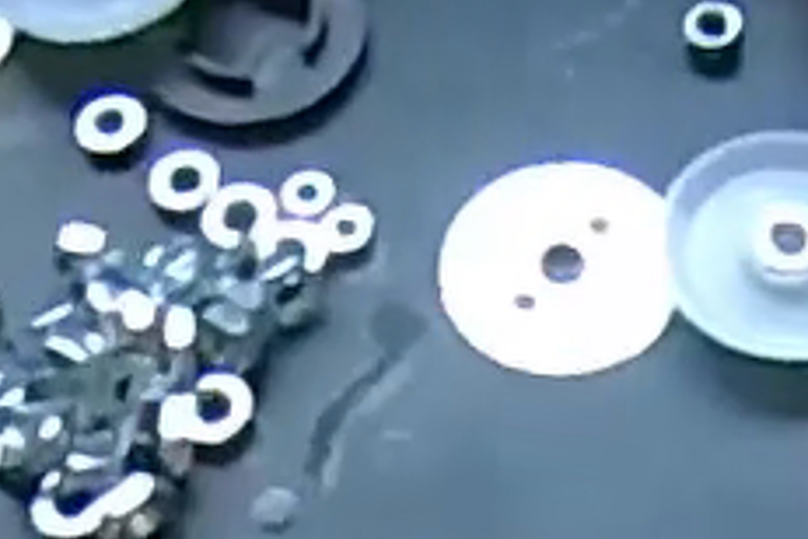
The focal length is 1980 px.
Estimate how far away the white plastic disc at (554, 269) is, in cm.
38.4
